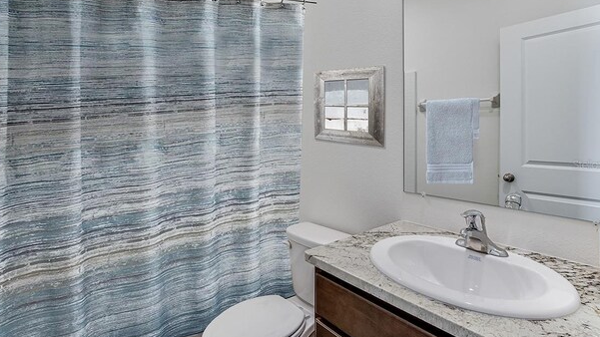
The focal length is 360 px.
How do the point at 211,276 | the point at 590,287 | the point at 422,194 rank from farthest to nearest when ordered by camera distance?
the point at 211,276 → the point at 422,194 → the point at 590,287

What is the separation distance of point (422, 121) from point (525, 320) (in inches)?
34.0

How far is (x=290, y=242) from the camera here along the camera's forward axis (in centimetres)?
191

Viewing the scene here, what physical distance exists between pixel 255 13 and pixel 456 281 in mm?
1522

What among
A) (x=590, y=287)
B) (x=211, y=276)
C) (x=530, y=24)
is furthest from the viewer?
(x=211, y=276)

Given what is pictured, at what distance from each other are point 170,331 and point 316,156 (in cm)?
117

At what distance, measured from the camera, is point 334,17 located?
1.87m

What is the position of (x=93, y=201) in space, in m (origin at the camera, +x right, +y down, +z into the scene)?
(-0.88, 0.14, 1.56)

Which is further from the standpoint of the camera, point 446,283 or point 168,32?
point 168,32

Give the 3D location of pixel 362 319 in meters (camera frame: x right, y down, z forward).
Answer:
(0.19, 0.46, 1.09)

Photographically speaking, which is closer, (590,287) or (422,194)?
(590,287)

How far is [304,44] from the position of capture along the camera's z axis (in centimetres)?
206

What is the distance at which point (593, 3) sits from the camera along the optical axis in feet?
3.47

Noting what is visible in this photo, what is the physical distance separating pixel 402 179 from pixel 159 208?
113cm

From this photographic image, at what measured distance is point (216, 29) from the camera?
68.8 inches

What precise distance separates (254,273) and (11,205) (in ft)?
3.62

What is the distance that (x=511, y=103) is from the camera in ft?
4.06

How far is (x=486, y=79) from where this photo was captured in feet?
4.26

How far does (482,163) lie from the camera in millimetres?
1339

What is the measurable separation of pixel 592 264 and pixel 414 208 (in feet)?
2.06

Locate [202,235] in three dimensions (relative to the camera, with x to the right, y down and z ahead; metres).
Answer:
(-0.48, 0.33, 1.78)

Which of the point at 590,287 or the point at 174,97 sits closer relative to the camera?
the point at 590,287

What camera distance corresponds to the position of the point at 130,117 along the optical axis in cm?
159
